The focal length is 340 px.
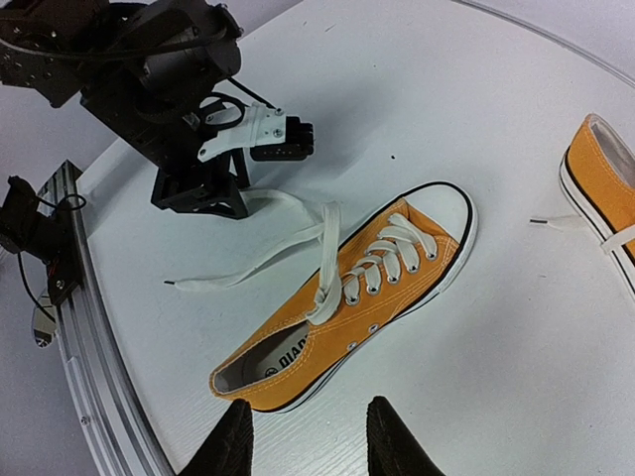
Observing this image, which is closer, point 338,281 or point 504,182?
point 338,281

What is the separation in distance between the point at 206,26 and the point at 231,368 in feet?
0.75

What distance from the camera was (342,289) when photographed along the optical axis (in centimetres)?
23.0

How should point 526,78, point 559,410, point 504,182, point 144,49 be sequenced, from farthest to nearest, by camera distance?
point 526,78 → point 504,182 → point 559,410 → point 144,49

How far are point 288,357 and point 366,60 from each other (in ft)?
1.30

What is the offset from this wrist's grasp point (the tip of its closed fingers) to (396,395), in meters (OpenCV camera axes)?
(0.065, 0.071, 0.149)

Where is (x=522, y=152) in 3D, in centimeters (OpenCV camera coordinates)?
(21.8, -8.9, 29.7)

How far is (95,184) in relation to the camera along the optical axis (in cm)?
50.7

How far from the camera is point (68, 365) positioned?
13.25 inches

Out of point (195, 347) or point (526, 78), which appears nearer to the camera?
point (195, 347)

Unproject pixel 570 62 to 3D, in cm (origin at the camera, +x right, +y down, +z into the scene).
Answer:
(35.0, -23.7, 32.6)

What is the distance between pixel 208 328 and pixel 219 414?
0.09 meters

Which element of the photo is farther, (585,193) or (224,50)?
(585,193)

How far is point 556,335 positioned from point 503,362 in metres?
0.05

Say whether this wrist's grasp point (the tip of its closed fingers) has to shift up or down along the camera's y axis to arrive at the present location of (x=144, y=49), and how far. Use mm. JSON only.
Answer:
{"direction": "up", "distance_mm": 167}

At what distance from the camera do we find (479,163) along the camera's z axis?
0.31 metres

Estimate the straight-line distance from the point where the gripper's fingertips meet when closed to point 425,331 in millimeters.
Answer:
189

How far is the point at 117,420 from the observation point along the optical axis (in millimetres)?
290

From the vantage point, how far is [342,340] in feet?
0.74

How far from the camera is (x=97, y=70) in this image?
7.00 inches

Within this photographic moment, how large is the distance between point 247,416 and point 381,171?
294 millimetres

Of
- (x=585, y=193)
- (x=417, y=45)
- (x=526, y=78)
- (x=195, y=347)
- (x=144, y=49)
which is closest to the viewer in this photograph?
(x=144, y=49)

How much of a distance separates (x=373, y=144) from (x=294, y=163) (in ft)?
0.30

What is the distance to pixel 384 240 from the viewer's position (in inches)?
9.96

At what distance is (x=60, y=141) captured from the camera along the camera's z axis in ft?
1.64

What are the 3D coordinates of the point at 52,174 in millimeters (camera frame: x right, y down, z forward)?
(-503, -126, 528)

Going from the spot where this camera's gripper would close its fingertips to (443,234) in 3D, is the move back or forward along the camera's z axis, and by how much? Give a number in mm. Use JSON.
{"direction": "forward", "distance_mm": 149}
